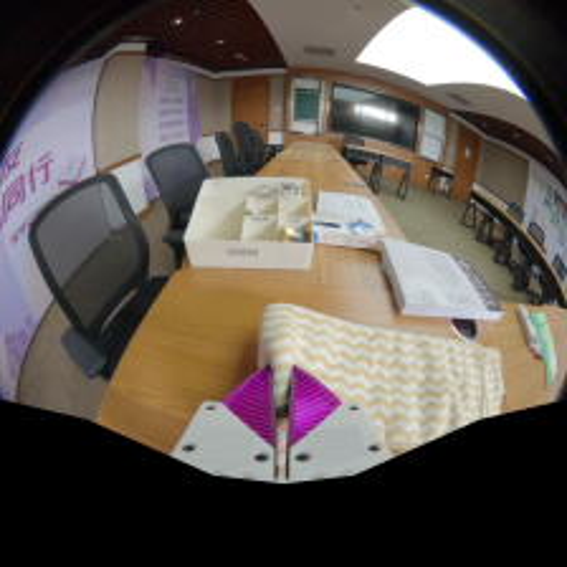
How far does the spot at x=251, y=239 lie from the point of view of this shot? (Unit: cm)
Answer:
The spot at x=251, y=239 is at a depth of 37.1 centimetres.
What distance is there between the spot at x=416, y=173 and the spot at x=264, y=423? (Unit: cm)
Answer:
The actual distance between the spot at x=416, y=173 and the spot at x=264, y=423 is close to 639.1 centimetres.
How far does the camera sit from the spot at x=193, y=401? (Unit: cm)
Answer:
The distance between the lens and the spot at x=193, y=401 is 20.0 centimetres.
